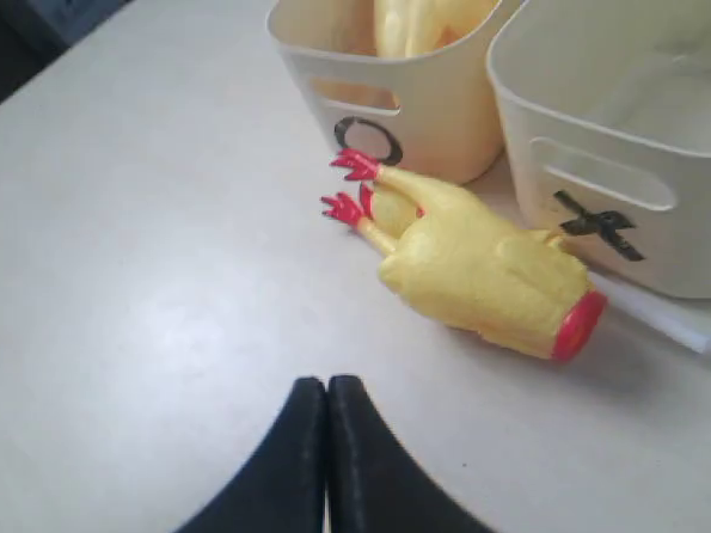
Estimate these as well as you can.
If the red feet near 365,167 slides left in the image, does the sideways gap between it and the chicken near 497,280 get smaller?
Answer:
no
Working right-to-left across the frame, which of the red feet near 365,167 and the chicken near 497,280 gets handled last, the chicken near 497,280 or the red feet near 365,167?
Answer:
the red feet
